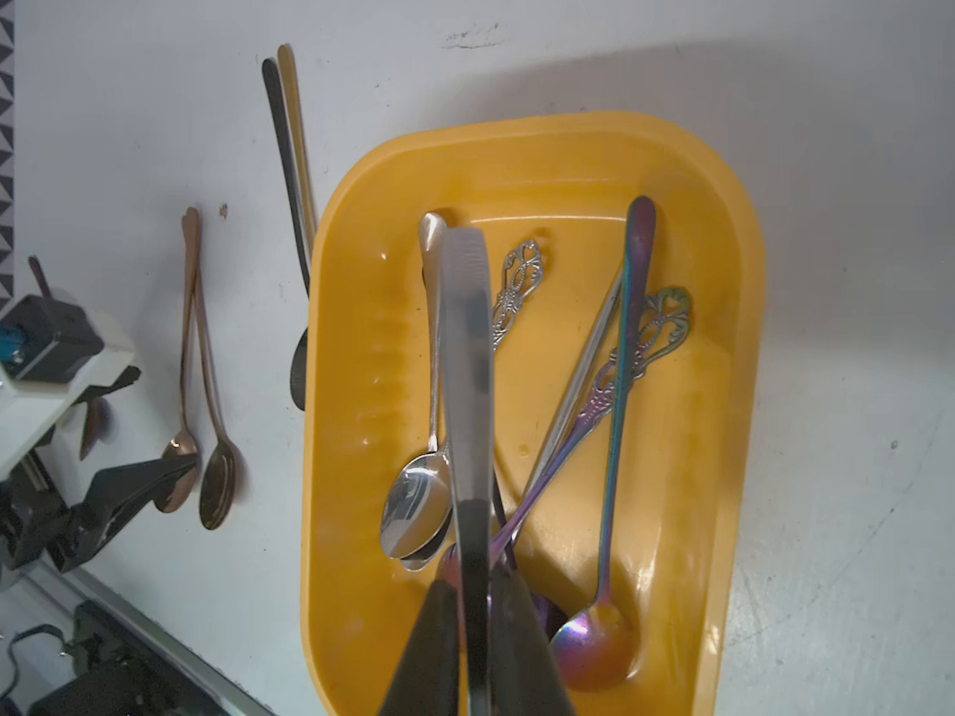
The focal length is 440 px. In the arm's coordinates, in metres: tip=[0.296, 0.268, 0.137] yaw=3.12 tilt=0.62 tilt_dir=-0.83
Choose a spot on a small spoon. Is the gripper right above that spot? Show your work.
Small spoon: pixel (598, 638)
Spot straight below the gripper: (560, 457)
Gap right in the picture ≈ 0.018 m
Gap up in the picture ≈ -0.072 m
Picture right, in the arm's axes = (cos(yaw), sin(yaw)) = (cos(3.12), sin(3.12)) = (-1.000, 0.022)
Picture up, in the arm's axes = (-sin(yaw), cos(yaw)) = (-0.022, -1.000)
Move = gap right × picture right + gap up × picture up = 0.018 × (-1.000, 0.022) + (-0.072) × (-0.022, -1.000) = (-0.016, 0.072) m
Target = tip + move = (0.296, 0.268) + (-0.016, 0.072) = (0.280, 0.340) m
Distance to move = √((-0.016)² + 0.072²) = 0.074 m
Lined up (within 0.02 m)? 0.074 ≥ 0.02, so no
